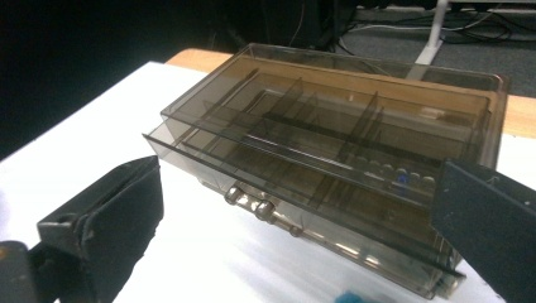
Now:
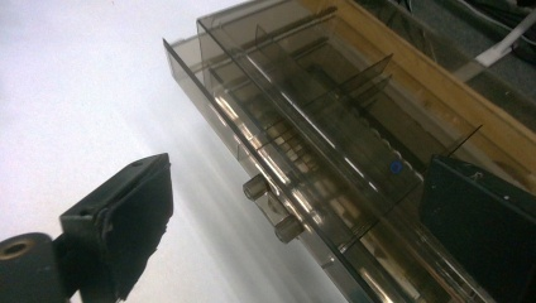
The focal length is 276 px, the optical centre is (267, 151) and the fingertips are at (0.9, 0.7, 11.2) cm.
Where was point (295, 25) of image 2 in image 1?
[232, 91]
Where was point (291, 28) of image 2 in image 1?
[231, 93]
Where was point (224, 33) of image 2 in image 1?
[182, 113]
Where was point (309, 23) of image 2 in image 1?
[242, 85]
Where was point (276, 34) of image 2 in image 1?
[221, 101]
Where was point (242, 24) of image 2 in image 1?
[191, 104]
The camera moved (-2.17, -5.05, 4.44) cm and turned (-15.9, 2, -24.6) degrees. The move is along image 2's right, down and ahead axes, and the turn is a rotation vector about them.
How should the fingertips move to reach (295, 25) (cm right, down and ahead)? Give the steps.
Same point in image 1: (232, 91)
Lens distortion: small
Without the rotation = (232, 91) rotated by (15.9, -2, 24.6) degrees = (267, -8)
Parallax in y = -8 - 25 = -33 px
Pixels from centre = -8 - 151 = -159 px
Depth = (focal length × move down - pixels from centre × move ahead) / parallax = (276 × (-5.05) - (-159) × 4.44) / (-33) = (-1393.8 - (-705.96)) / (-33) = -687.84 / (-33) = 20.8 cm
Right of the camera = (x - centre x) × depth / focal length = (295 - 267) × 20.8 / 276 = 2.1 cm
Down from the camera = (y - centre y) × depth / focal length = (25 - 151) × 20.8 / 276 = -9.5 cm
Offset = (right, down, depth) - fingertips = (2.1, -9.5, 20.8) - (0.9, 0.7, 11.2) = (1.2, -10.2, 9.6) cm
Between the fingers? no
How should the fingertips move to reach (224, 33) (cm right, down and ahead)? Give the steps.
Same point in image 1: (182, 113)
Lens distortion: small
Without the rotation = (182, 113) rotated by (15.9, -2, 24.6) degrees = (206, -8)
Parallax in y = -8 - 33 = -41 px
Pixels from centre = -8 - 151 = -159 px
Depth = (focal length × move down - pixels from centre × move ahead) / parallax = (276 × (-5.05) - (-159) × 4.44) / (-41) = (-1393.8 - (-705.96)) / (-41) = -687.84 / (-41) = 16.8 cm
Right of the camera = (x - centre x) × depth / focal length = (224 - 267) × 16.8 / 276 = -2.6 cm
Down from the camera = (y - centre y) × depth / focal length = (33 - 151) × 16.8 / 276 = -7.2 cm
Offset = (right, down, depth) - fingertips = (-2.6, -7.2, 16.8) - (0.9, 0.7, 11.2) = (-3.5, -7.9, 5.6) cm
Between the fingers? no
